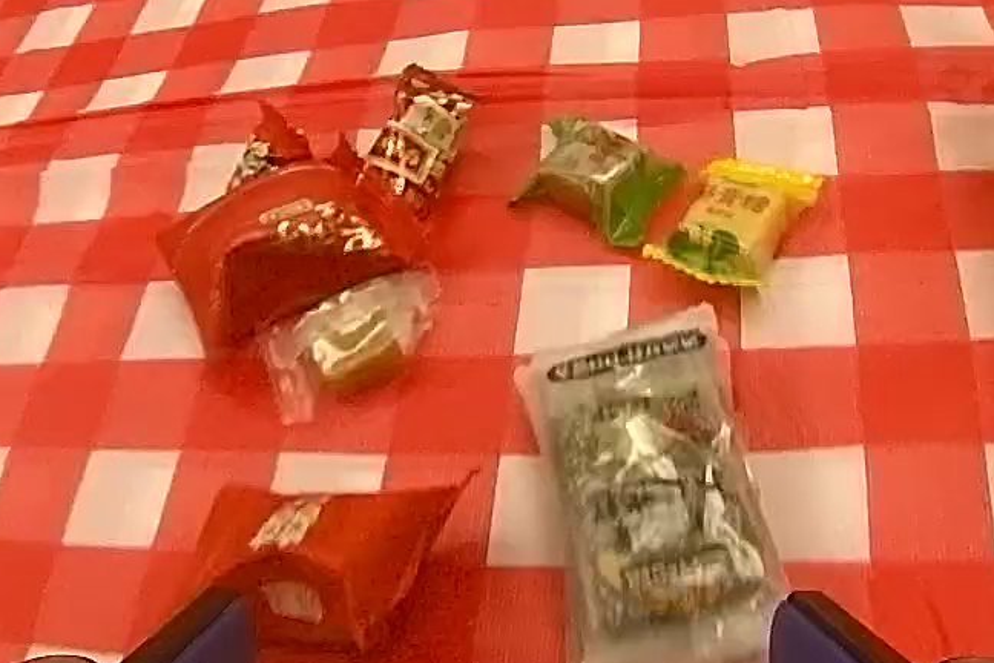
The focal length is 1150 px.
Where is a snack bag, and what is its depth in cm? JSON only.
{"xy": [672, 565], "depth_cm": 21.7}
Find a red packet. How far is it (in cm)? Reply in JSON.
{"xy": [324, 565], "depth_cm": 22.1}
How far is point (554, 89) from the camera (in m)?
0.337
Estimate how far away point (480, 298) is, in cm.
29.6
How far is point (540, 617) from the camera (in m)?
0.238
